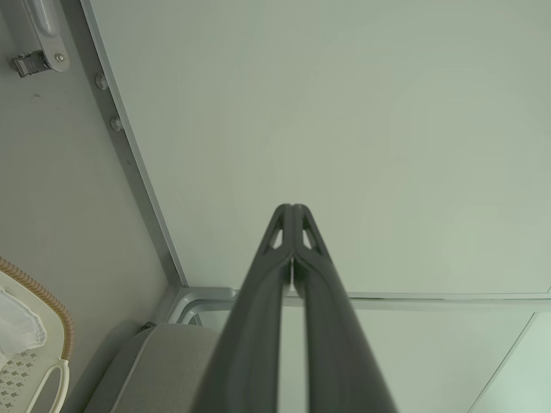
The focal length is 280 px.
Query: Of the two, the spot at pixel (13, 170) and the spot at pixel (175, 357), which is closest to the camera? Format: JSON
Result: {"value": "spot at pixel (13, 170)"}
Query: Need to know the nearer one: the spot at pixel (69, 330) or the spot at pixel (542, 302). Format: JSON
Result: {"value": "spot at pixel (69, 330)"}
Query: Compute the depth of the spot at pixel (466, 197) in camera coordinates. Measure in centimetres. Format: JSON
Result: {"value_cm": 64.2}
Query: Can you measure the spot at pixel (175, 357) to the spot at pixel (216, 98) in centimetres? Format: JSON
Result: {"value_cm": 57.4}
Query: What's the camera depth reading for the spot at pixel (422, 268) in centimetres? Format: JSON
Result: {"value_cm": 79.7}
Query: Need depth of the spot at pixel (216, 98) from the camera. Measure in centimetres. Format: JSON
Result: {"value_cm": 59.4}
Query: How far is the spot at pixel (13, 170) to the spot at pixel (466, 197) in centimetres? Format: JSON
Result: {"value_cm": 91.6}
